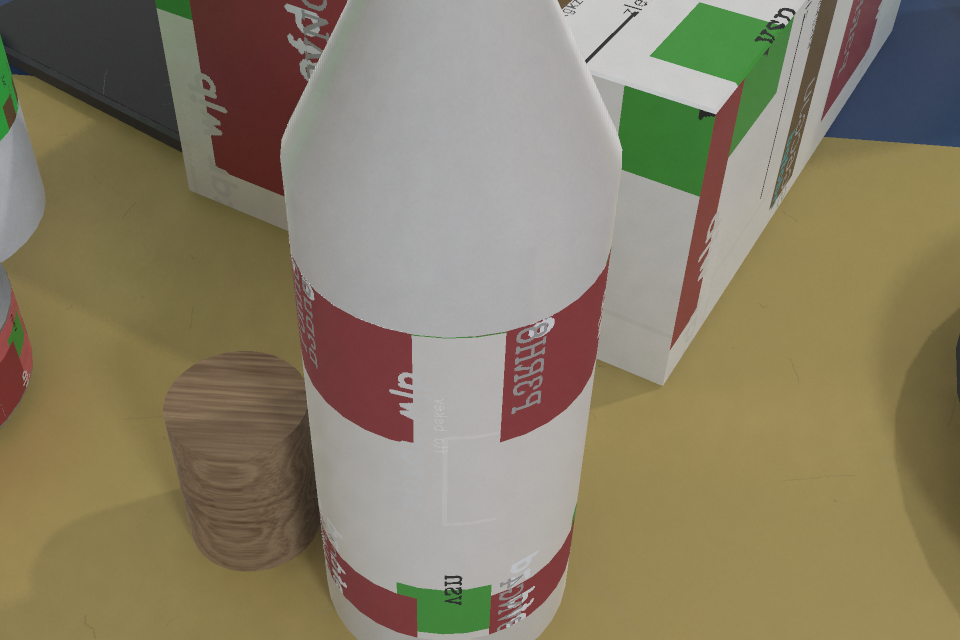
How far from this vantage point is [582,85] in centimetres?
19.9

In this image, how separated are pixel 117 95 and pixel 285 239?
0.349 ft

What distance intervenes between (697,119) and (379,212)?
127mm

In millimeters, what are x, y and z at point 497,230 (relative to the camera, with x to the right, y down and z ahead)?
(3, -15, 192)

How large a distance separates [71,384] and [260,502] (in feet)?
0.32

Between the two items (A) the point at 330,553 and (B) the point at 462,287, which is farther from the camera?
(A) the point at 330,553

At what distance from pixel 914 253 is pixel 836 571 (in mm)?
145

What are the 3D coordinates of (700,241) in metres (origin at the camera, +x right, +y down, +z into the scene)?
(0.062, -0.022, 0.327)

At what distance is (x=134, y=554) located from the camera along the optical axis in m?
0.31

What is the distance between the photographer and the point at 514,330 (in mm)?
207

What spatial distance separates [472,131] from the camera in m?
0.19

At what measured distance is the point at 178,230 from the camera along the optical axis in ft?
1.33

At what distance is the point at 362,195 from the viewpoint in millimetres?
193

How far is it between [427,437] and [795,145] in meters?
0.23

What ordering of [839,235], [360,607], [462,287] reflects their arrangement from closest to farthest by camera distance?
[462,287]
[360,607]
[839,235]

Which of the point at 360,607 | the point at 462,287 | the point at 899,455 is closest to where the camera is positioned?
the point at 462,287

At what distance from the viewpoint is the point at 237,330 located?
1.214 ft

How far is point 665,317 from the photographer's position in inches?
13.32

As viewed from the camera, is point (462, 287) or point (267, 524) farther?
point (267, 524)

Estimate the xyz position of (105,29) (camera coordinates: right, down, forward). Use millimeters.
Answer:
(-158, -123, 488)

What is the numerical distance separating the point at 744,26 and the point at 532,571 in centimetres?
16.1

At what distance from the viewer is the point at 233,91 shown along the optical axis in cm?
37.7

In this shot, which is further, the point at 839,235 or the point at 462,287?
the point at 839,235
